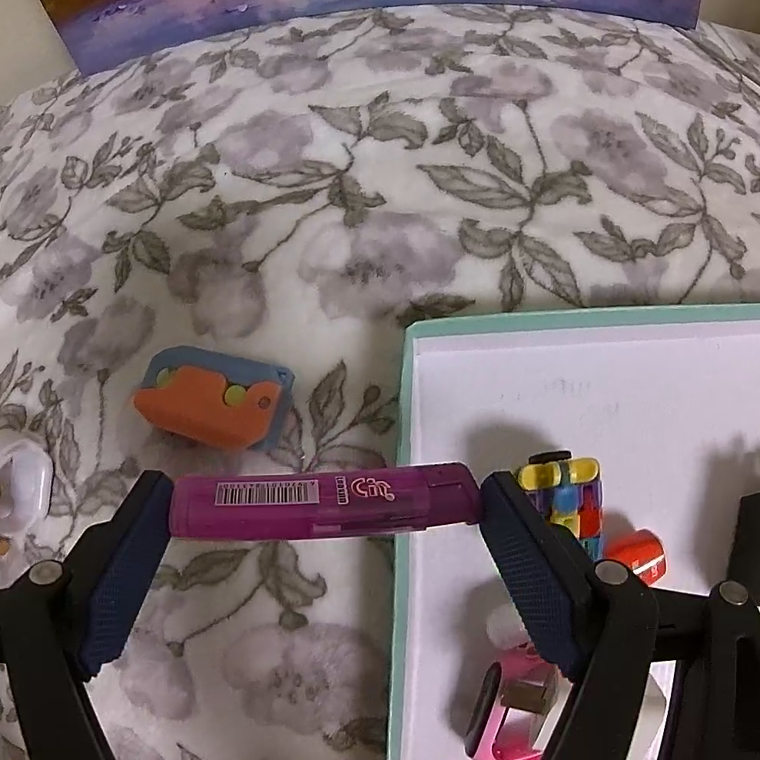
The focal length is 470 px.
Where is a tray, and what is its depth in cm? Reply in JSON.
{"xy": [685, 402], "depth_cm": 16.7}
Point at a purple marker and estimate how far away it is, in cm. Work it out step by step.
Location: (403, 499)
Edges: (323, 472), (326, 537)
Span in pixels = sqrt((326 - 323)**2 + (537 - 472)**2) = 65 px
True span ~ 1.6 cm
Depth = focal length * true span / span in pixels = 470 * 1.6 / 65 = 11.6 cm
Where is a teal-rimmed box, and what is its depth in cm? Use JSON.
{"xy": [702, 312], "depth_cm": 15.6}
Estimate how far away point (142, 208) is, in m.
0.266
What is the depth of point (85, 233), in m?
0.267
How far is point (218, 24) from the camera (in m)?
0.327
